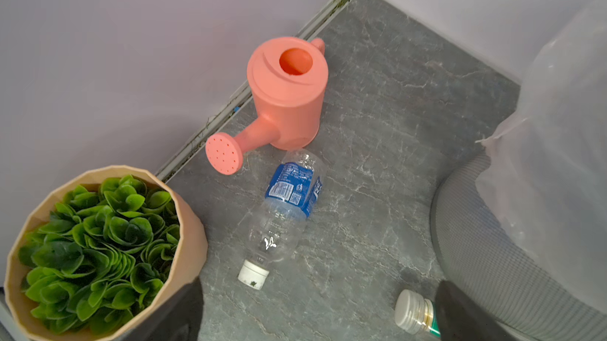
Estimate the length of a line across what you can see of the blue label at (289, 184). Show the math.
Actual size ≈ 6.0 cm
Edge pixels: (273, 177), (316, 196)
Size in the image = √((316 - 273)² + (196 - 177)²) = 47 px
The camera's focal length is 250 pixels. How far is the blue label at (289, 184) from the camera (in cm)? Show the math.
Depth = focal length × actual size / size in the image = 250 × 6.0 / 47 = 31.9 cm
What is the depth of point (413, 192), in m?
0.379
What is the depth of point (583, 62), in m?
0.148
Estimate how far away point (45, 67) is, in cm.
21.0
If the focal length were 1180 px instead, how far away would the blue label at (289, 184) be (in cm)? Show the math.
Depth = focal length × actual size / size in the image = 1180 × 6.0 / 47 = 150.6 cm
